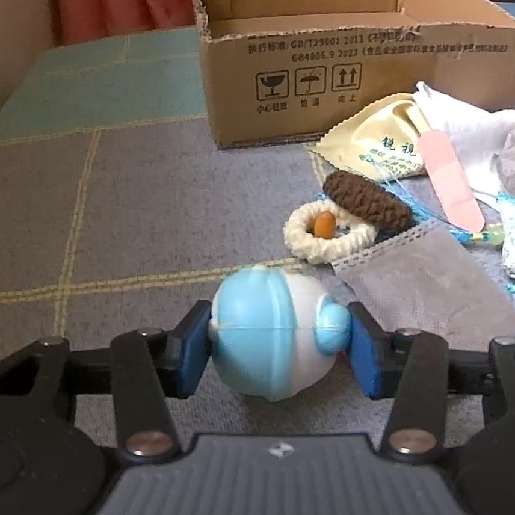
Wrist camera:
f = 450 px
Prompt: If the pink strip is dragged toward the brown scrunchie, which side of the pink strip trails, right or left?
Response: right

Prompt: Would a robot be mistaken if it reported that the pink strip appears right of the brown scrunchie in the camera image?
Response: no

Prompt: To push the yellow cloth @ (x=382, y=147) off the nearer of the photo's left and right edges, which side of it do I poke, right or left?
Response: left

